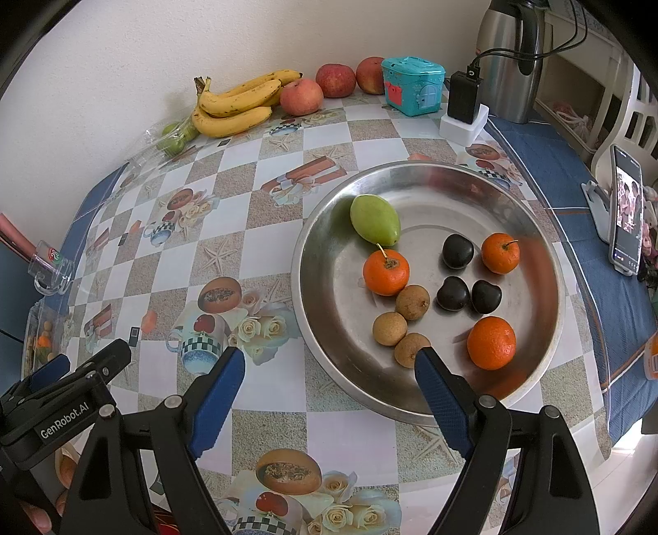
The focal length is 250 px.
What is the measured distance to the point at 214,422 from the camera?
2.91 inches

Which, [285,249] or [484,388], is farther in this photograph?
[285,249]

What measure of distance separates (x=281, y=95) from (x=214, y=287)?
1.066 ft

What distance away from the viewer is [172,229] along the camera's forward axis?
0.292 meters

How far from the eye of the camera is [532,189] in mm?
219

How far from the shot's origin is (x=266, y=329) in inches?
8.18

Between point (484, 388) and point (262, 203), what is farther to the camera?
point (262, 203)

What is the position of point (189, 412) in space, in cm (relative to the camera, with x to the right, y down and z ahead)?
(-4.4, 4.2, 6.5)

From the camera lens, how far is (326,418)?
0.168 meters

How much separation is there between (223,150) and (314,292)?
1.029ft

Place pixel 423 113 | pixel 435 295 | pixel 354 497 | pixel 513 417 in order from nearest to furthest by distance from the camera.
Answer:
1. pixel 513 417
2. pixel 354 497
3. pixel 435 295
4. pixel 423 113

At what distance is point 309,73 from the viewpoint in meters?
0.373

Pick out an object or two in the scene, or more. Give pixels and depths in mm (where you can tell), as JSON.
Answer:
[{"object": "green mango", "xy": [375, 225], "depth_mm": 198}, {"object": "charger", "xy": [462, 106], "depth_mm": 226}, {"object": "round steel tray", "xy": [531, 230], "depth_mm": 173}, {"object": "teal toy box", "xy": [414, 84], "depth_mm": 253}, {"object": "steel kettle", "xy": [504, 84]}, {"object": "stand", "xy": [598, 211]}]

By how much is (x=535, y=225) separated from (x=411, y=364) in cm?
17.0

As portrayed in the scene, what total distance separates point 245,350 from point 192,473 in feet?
0.541

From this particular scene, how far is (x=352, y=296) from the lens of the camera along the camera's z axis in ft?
0.675

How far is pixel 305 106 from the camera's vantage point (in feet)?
1.069

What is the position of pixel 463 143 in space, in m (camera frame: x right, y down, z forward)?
(0.180, -0.185, 0.262)
